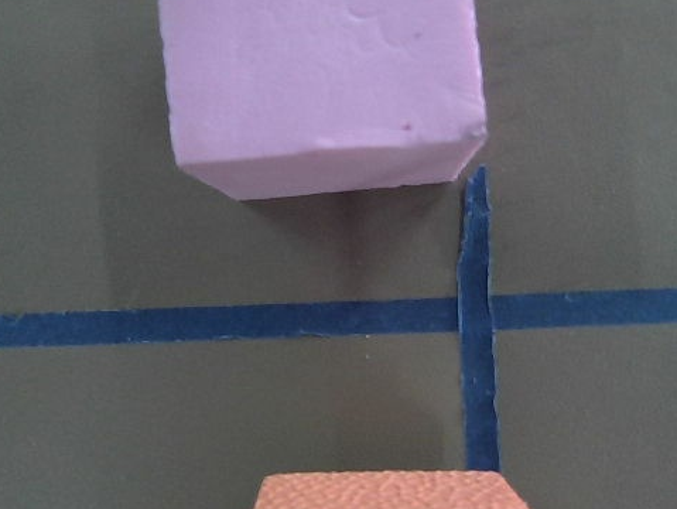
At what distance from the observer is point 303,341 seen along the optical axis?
176 millimetres

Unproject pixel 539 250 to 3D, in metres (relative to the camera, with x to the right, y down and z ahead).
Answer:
(0.050, -0.001, 0.169)

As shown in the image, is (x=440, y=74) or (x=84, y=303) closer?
(x=440, y=74)

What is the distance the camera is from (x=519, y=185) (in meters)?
0.171

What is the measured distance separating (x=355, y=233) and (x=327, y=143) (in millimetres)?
57

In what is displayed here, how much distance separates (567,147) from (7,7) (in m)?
0.150

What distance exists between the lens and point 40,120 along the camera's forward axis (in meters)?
0.188

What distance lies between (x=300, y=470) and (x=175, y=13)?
0.361ft

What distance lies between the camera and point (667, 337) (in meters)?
0.165

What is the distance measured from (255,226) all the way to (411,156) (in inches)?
2.43

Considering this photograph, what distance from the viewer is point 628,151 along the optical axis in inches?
6.62

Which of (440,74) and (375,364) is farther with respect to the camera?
(375,364)

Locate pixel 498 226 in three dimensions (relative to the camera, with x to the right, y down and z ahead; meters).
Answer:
(0.040, -0.007, 0.171)

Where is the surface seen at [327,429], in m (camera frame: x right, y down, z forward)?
(-0.003, 0.044, 0.174)

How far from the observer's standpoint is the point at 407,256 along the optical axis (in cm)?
17.3

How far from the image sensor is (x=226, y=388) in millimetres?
178

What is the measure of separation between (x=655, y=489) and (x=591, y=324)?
0.044 m

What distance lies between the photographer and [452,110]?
0.118 m

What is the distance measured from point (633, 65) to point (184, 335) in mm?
133

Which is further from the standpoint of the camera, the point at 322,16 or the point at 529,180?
the point at 529,180

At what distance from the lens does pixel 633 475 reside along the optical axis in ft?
0.539
